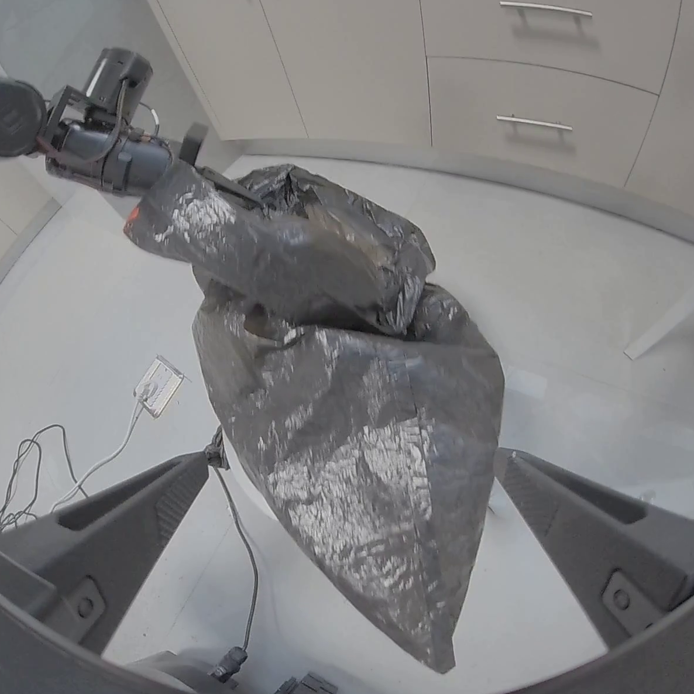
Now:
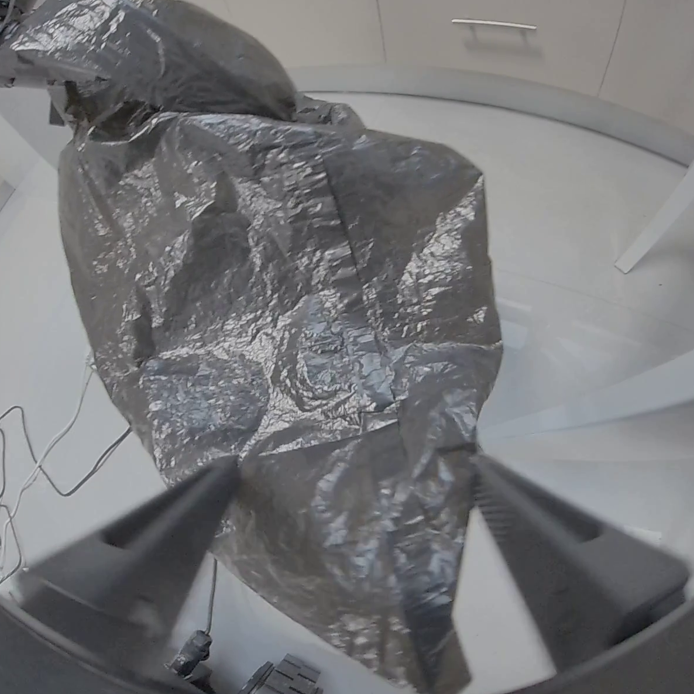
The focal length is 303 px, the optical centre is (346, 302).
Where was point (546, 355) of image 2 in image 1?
[556, 434]
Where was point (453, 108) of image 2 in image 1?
[489, 190]
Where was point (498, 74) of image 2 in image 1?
[533, 164]
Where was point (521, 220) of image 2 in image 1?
[544, 309]
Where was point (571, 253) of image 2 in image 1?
[587, 341]
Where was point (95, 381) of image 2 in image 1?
[146, 418]
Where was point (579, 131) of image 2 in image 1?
[604, 216]
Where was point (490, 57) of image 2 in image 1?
[527, 149]
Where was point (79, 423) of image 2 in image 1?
[127, 454]
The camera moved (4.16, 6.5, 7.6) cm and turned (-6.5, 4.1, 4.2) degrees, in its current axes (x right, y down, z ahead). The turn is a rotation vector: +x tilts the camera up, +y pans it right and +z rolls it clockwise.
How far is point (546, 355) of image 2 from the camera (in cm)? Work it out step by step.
Same point in image 1: (556, 434)
Lens distortion: too large to triangulate
Estimated depth ≈ 36.9 cm
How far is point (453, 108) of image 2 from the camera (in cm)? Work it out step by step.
Same point in image 1: (489, 190)
Lens distortion: too large to triangulate
Estimated depth ≈ 61.7 cm
